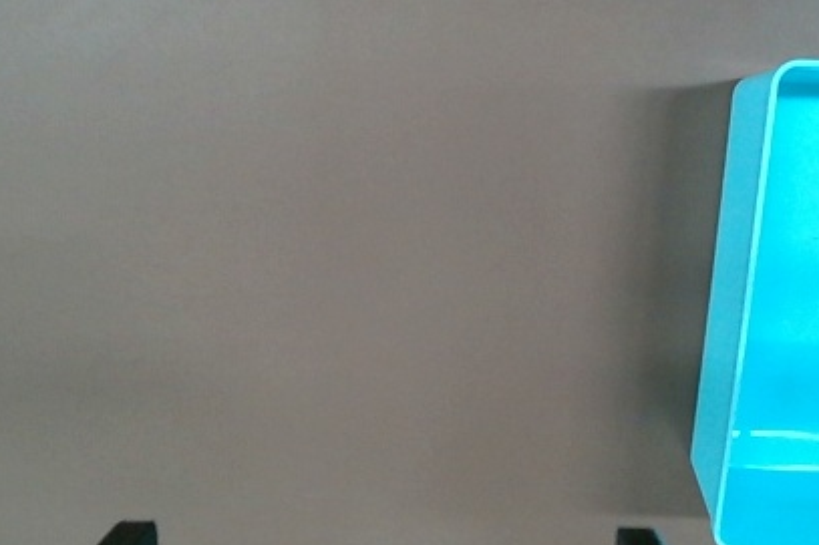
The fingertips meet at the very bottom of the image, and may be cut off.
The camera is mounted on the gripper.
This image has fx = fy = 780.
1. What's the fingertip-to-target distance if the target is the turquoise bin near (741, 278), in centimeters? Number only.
37
